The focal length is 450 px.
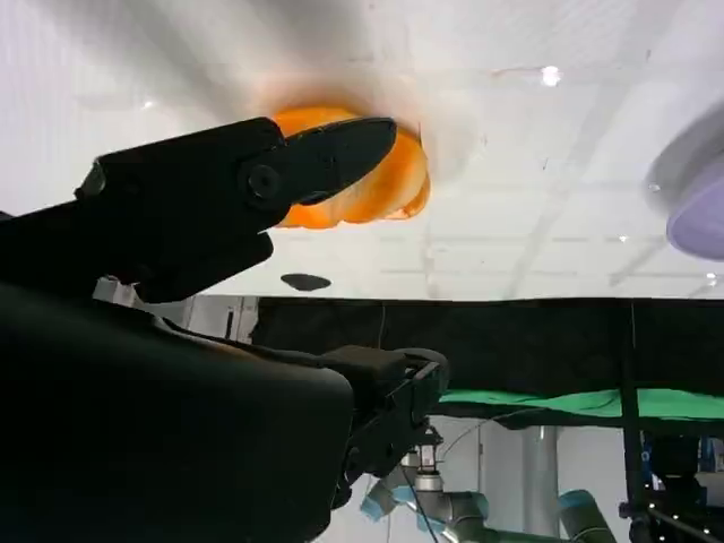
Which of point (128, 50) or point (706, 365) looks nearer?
point (128, 50)

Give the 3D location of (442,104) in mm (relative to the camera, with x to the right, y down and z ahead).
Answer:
(37, -78, 202)

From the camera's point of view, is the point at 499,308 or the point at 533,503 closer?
the point at 499,308

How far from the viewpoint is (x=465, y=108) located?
202mm

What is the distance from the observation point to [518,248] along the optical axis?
36.2 cm

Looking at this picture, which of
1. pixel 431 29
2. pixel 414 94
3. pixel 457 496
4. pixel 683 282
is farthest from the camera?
pixel 457 496

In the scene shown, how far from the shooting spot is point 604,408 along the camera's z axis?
2.589 feet

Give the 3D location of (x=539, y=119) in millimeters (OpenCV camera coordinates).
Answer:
(82, -72, 204)

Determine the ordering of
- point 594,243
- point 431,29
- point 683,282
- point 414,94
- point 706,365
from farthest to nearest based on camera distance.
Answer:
point 706,365
point 683,282
point 594,243
point 414,94
point 431,29

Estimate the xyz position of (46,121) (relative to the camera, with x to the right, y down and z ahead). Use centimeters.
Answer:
(-17.4, -8.5, 24.1)

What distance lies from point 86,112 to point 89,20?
0.235 feet

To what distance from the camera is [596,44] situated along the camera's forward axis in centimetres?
15.8

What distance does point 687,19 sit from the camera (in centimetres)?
14.5

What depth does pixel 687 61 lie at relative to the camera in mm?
162

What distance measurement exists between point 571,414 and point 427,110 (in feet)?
3.19

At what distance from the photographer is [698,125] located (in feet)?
0.65

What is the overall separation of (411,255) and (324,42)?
24.4 cm

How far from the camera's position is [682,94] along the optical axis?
17.9 centimetres

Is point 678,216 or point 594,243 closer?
point 678,216

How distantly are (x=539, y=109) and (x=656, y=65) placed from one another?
0.04 metres

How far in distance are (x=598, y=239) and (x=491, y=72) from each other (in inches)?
8.09

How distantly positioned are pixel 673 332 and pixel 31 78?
869 mm

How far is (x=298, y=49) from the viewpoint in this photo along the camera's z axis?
17.7cm
